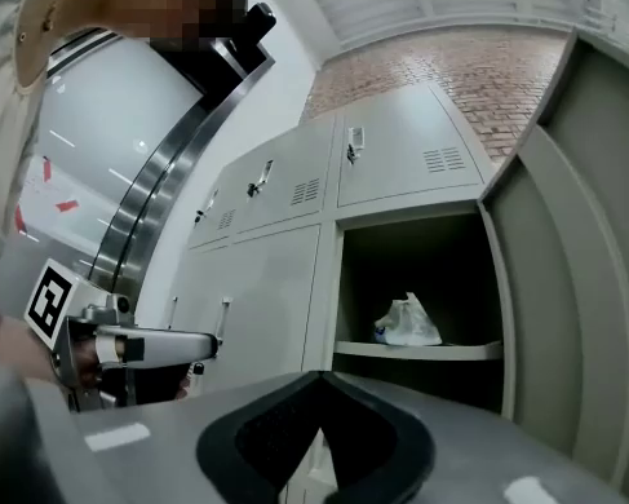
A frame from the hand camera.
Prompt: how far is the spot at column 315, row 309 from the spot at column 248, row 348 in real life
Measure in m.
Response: Roughly 0.156 meters in a straight line.

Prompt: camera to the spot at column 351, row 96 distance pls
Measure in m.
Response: Looks like 1.474 meters.

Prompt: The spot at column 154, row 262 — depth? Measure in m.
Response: Roughly 0.582 meters.

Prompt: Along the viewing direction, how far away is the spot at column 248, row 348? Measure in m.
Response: 0.328 meters.

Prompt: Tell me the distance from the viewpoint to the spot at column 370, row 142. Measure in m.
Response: Roughly 0.420 meters from the viewpoint.

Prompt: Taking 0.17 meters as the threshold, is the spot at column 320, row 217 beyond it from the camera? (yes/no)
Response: yes

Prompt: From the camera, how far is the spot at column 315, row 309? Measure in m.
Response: I'd estimate 0.298 meters.

